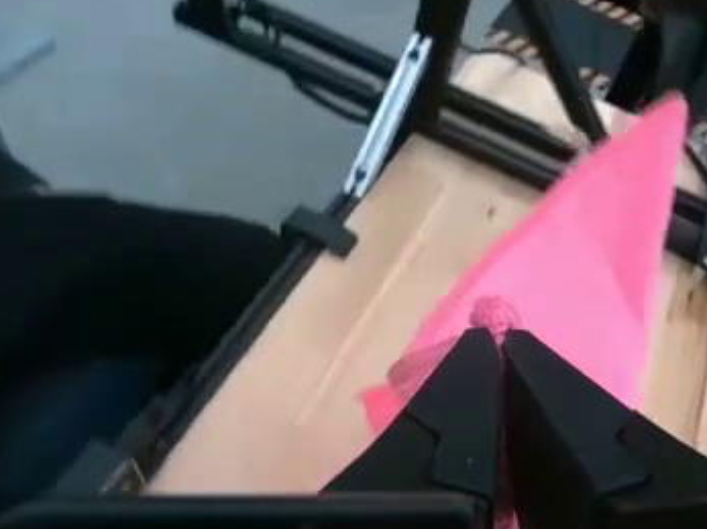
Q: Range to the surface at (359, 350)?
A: 19.8 in
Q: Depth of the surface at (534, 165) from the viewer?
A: 24.7 in
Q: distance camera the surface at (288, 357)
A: 19.4 in
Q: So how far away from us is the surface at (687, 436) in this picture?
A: 19.1 in
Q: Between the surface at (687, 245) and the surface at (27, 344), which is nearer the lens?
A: The surface at (687, 245)
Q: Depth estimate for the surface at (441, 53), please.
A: 22.5 in
